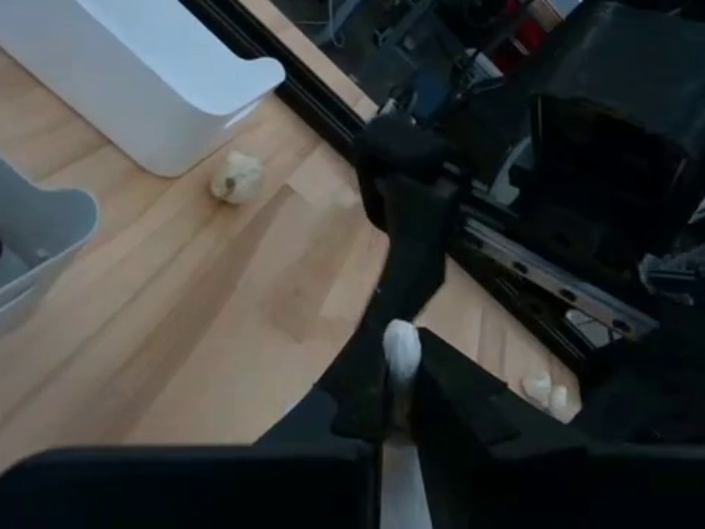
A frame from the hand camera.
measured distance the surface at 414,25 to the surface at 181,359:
312 cm
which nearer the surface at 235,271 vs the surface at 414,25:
the surface at 235,271
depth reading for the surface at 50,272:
22 cm
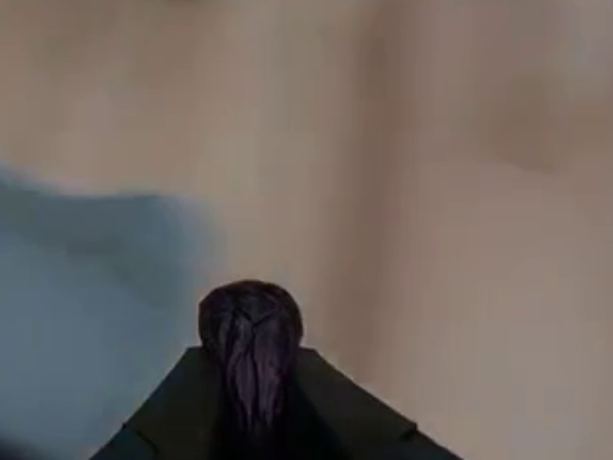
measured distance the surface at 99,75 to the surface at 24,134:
4 cm
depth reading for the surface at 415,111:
28 cm
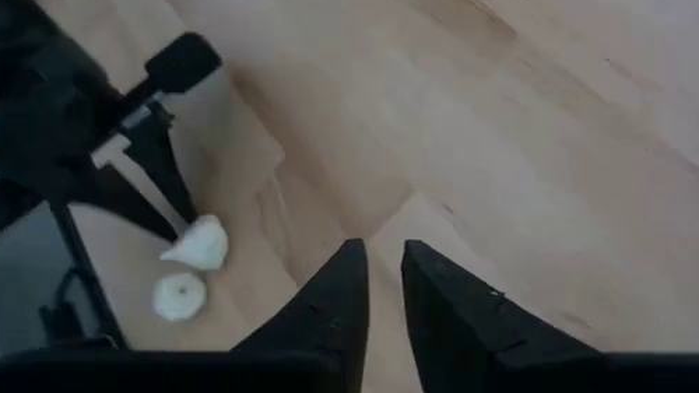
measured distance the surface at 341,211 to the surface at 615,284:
14 cm
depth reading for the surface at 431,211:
24 cm
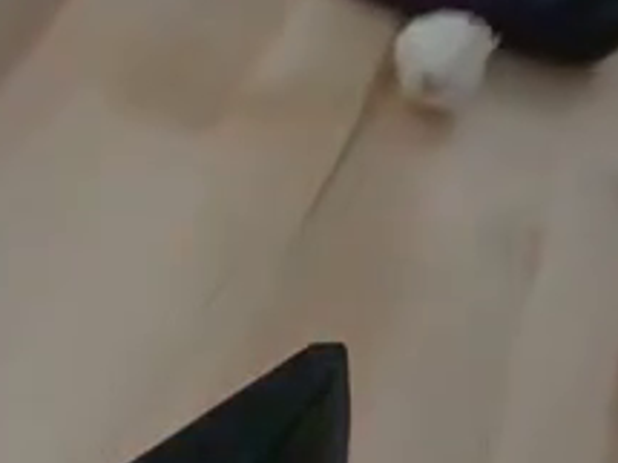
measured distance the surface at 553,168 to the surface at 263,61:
14 cm
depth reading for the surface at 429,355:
33 cm
